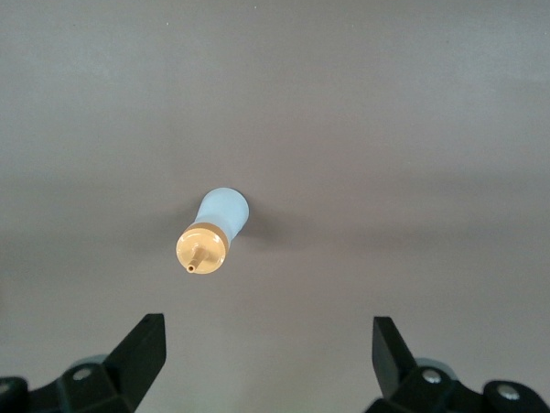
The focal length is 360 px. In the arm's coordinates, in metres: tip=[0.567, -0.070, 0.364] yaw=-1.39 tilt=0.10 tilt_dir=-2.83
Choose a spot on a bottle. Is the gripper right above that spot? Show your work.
Bottle: pixel (222, 213)
Going straight down, the gripper lands at: (282, 182)
Error right in the picture ~ -0.072 m
Error up in the picture ~ -0.021 m
Picture right, in the arm's axes = (cos(yaw), sin(yaw)) = (cos(-1.39), sin(-1.39)) = (0.180, -0.984)
Picture up, in the arm's axes = (-sin(yaw), cos(yaw)) = (0.984, 0.180)
Move = error right * picture right + error up * picture up = -0.072 * (0.180, -0.984) + (-0.021) * (0.984, 0.180) = (-0.034, 0.067) m
Goal = tip + move = (0.567, -0.070) + (-0.034, 0.067) = (0.533, -0.003) m
Distance to move = sqrt((-0.034)**2 + 0.067**2) = 0.075 m
Lined up (within 0.02 m)? 0.075 >= 0.02, so no
